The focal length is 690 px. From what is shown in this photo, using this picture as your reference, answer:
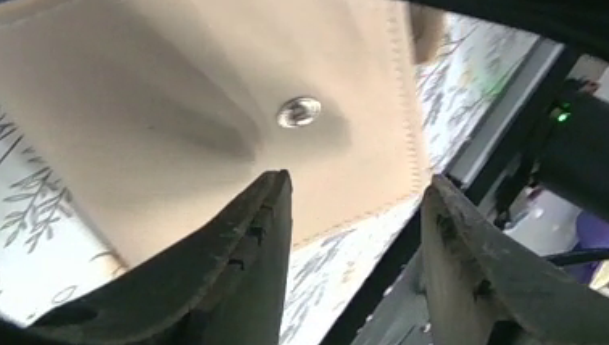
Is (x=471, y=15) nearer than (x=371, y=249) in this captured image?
Yes

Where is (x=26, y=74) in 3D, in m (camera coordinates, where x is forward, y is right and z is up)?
(0.117, -0.045, 0.016)

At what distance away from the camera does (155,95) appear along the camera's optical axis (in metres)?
0.127

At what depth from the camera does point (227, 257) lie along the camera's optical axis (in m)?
0.097

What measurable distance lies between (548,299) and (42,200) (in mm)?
110

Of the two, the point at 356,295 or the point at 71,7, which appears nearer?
the point at 71,7

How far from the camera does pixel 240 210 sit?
0.386 feet

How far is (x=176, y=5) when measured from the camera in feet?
0.373

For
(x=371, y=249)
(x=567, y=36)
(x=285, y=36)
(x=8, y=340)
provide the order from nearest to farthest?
(x=8, y=340)
(x=567, y=36)
(x=285, y=36)
(x=371, y=249)

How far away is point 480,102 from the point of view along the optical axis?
32.4 cm

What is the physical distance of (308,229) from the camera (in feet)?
0.565

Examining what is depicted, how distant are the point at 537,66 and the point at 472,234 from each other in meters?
0.279

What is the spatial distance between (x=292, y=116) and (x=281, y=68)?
1.4 cm

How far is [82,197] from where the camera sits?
0.149 meters

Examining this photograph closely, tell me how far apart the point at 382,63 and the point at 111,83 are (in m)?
0.052

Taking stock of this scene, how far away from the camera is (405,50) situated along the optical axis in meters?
0.137

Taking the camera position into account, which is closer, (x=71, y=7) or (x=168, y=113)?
(x=71, y=7)

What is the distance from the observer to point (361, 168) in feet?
0.521

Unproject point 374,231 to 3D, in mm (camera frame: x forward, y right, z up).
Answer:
(301, 31, -25)

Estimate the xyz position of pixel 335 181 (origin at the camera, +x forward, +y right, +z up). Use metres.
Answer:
(0.160, 0.008, -0.002)

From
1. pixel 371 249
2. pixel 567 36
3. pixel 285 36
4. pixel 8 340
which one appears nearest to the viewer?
pixel 8 340

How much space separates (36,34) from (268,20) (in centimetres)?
3.8
